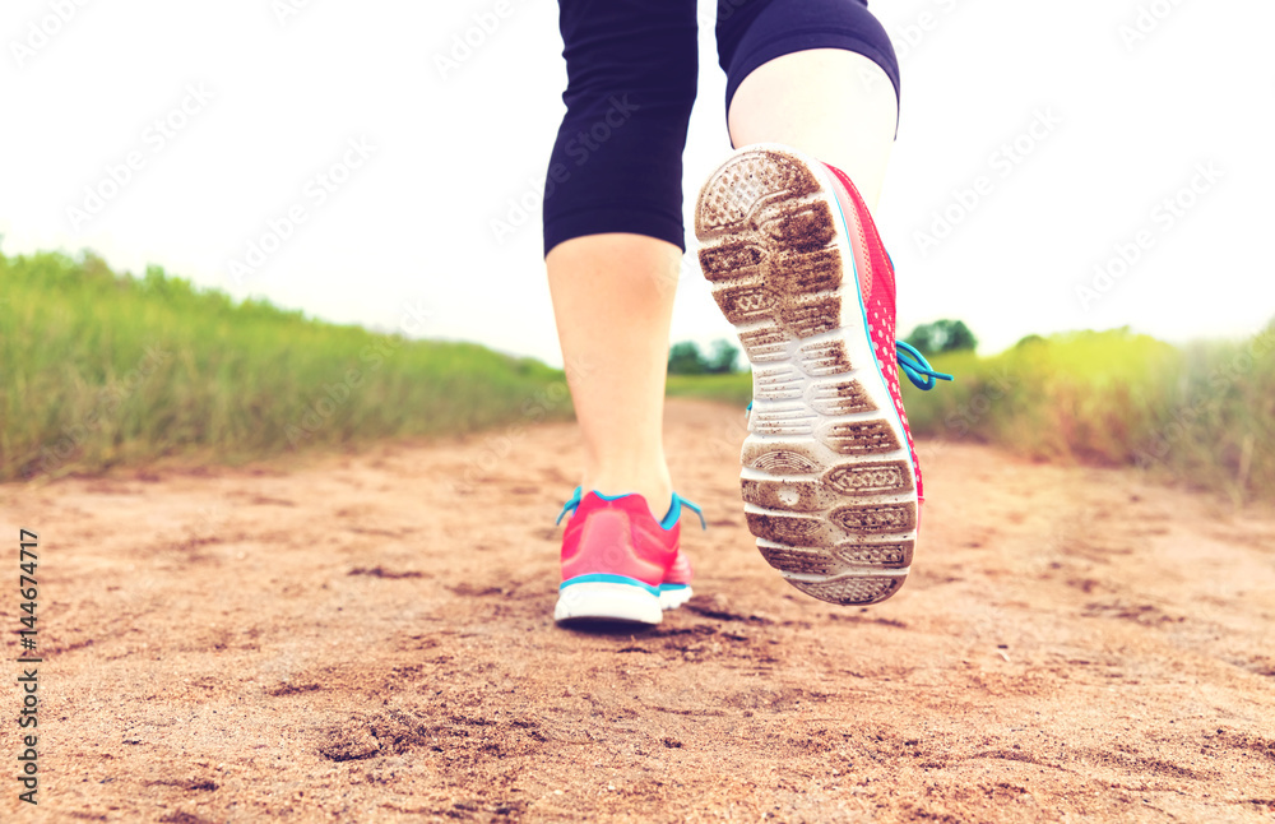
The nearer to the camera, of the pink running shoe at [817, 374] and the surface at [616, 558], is the pink running shoe at [817, 374].
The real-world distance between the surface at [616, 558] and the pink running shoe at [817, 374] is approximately 22 cm.
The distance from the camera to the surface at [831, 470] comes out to 52 cm.
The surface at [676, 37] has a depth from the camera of 67 cm.
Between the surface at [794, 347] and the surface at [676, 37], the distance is 28 cm.
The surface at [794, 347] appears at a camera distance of 53 cm.
